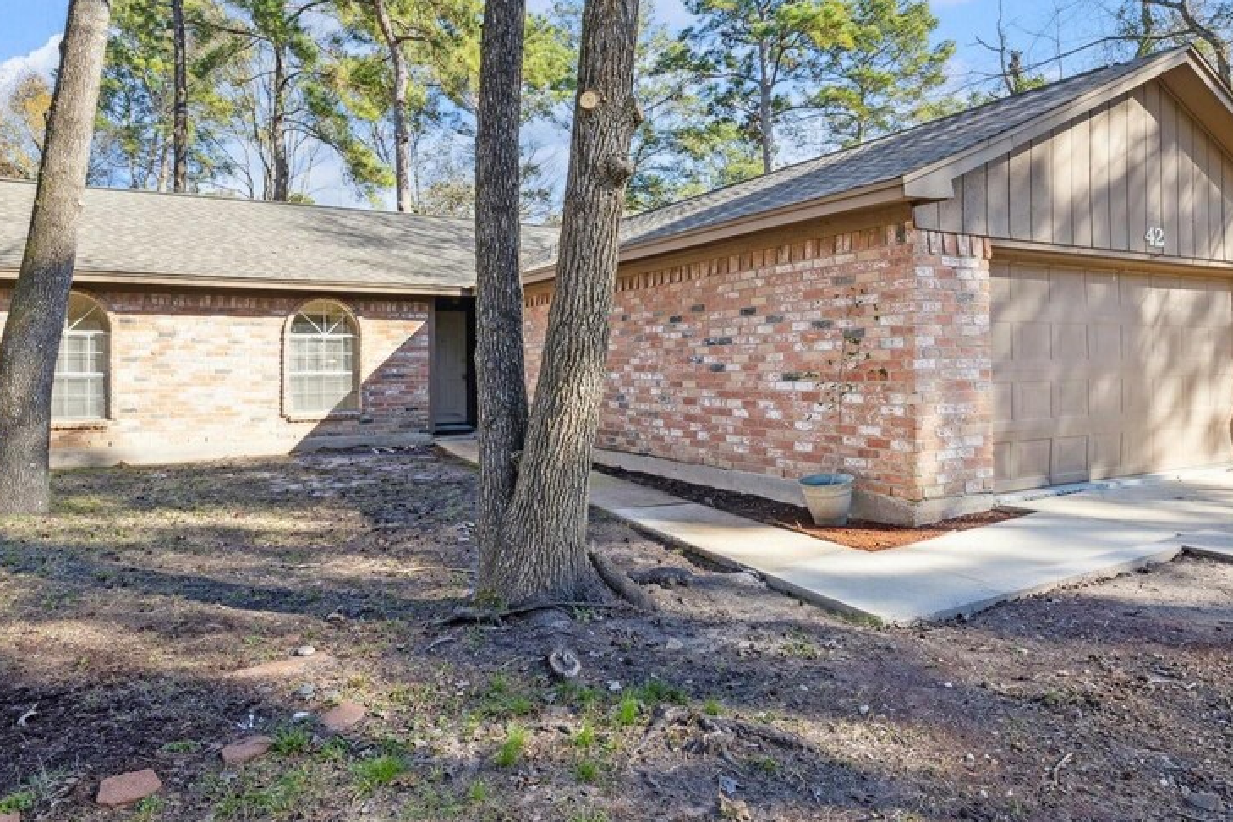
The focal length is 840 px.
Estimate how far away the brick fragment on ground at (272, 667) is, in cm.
351.0
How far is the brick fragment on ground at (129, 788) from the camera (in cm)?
251.0
